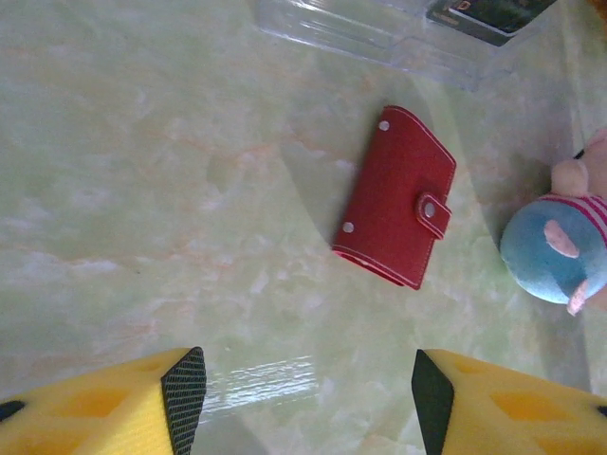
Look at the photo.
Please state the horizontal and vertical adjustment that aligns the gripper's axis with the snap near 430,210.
Right 82 mm / down 41 mm.

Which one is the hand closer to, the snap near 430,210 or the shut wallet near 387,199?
The shut wallet.

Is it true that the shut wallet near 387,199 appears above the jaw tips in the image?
Yes.

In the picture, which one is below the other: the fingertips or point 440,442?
Point 440,442.

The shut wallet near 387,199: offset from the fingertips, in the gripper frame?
Right 49 mm / down 28 mm / forward 147 mm.

